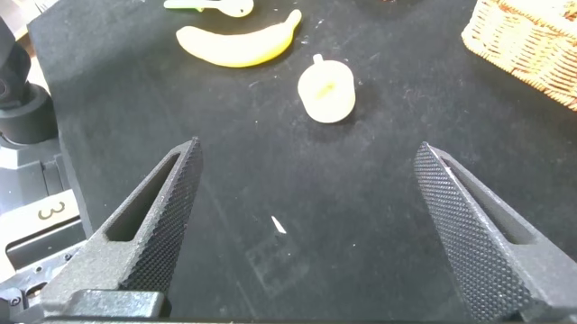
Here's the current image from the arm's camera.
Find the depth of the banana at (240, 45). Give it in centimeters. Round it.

37 cm.

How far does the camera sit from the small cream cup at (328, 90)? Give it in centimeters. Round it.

29 cm.

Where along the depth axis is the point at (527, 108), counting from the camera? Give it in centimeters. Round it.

26 cm.

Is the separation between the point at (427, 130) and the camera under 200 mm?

Nope.

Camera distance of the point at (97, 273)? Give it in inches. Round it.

3 in.

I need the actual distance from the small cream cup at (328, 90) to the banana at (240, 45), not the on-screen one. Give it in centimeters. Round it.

14 cm.

